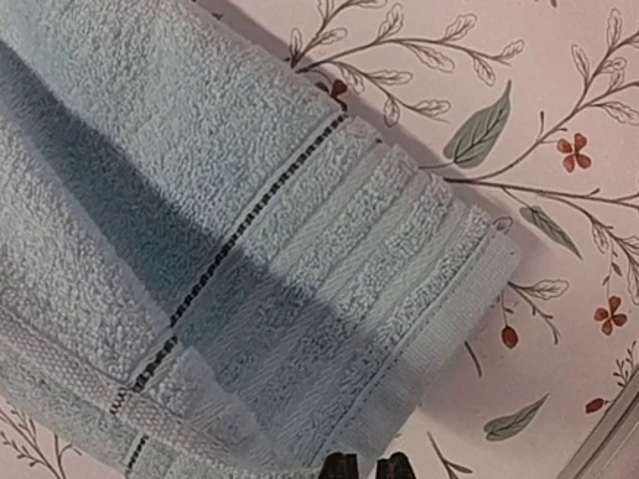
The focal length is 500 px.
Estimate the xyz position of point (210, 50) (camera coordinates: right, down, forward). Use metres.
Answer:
(-0.035, -0.058, 0.145)

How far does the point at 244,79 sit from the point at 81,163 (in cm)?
6.1

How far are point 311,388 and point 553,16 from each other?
153 mm

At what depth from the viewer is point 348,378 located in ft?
0.497

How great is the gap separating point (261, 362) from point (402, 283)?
5.0 cm

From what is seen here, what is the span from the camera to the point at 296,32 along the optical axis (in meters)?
0.154

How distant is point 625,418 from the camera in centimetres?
16.6

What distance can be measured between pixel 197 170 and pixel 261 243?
0.030 metres

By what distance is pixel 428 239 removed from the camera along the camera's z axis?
5.97 inches

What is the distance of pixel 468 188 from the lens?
15.8 centimetres

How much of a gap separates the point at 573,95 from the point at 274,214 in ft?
0.367

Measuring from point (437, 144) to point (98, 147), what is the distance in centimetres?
11.1

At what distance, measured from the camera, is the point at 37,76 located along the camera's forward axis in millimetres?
151

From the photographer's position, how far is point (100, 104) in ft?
0.494

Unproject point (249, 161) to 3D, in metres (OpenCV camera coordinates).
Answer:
(-0.021, -0.023, 0.148)

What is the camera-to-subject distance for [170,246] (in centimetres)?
15.1

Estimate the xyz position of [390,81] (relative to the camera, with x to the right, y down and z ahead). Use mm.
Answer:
(23, -51, 155)

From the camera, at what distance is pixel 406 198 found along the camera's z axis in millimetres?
150
